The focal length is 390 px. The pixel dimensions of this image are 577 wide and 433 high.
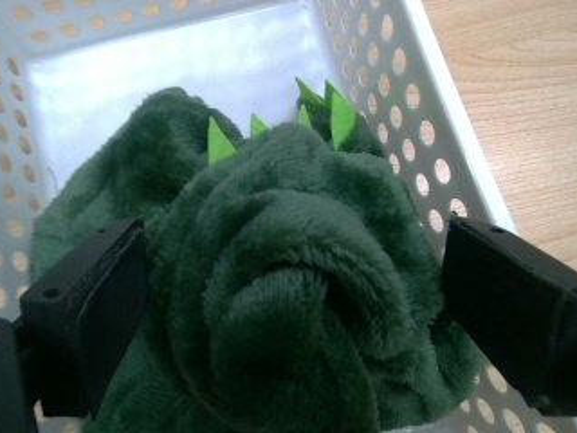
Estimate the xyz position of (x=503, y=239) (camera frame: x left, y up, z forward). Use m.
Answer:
(-0.044, -0.005, 0.085)

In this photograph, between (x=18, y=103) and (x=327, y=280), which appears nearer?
(x=327, y=280)

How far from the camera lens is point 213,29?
0.205m

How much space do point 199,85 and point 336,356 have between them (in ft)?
0.521

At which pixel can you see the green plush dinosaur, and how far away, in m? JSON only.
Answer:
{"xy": [278, 278], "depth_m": 0.080}

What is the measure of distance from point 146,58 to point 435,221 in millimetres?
162

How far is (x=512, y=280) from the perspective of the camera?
0.077 metres

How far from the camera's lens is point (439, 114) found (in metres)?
0.128

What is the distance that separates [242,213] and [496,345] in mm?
58

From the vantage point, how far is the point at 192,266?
0.281 ft

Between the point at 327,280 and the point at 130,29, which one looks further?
the point at 130,29

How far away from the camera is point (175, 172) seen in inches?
4.91

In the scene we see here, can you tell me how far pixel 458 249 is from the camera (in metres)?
0.093

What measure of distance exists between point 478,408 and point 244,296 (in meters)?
0.122

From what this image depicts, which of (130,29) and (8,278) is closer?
(8,278)

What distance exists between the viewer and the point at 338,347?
8.8 centimetres

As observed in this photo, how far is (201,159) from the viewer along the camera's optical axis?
0.128 meters

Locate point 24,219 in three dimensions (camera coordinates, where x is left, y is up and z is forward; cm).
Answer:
(11.3, -0.1, 15.7)
